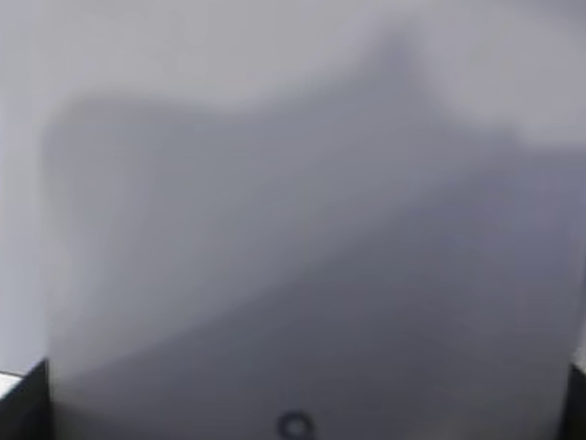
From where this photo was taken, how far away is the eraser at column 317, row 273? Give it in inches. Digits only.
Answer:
3.6
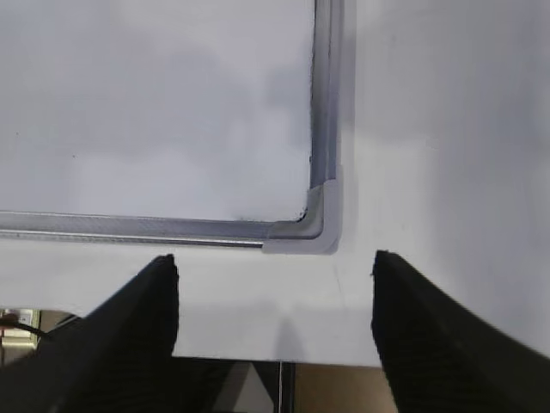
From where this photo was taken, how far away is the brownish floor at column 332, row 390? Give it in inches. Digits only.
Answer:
10.6
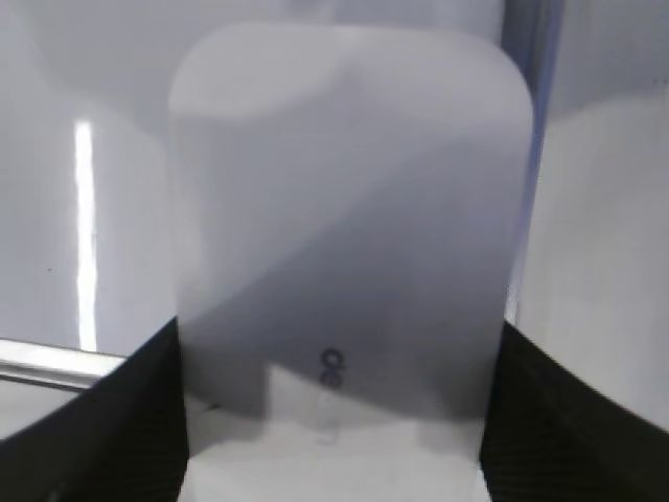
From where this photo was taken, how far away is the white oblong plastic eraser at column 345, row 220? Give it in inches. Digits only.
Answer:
3.5
